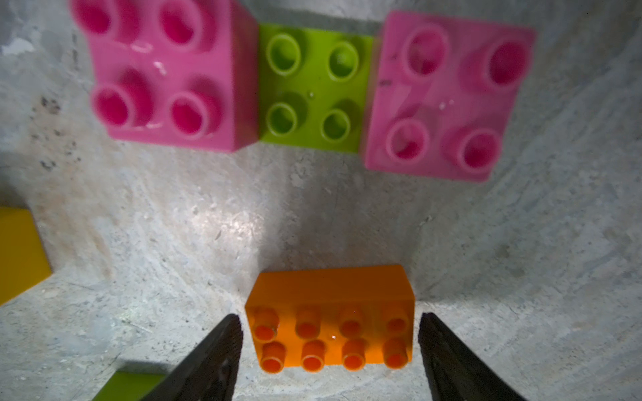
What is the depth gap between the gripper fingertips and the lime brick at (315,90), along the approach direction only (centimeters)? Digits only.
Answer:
1.0
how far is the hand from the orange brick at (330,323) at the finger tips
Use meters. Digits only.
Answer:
0.010
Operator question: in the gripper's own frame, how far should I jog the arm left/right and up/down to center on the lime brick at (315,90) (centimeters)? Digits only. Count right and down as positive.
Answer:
[-0.4, -8.4]
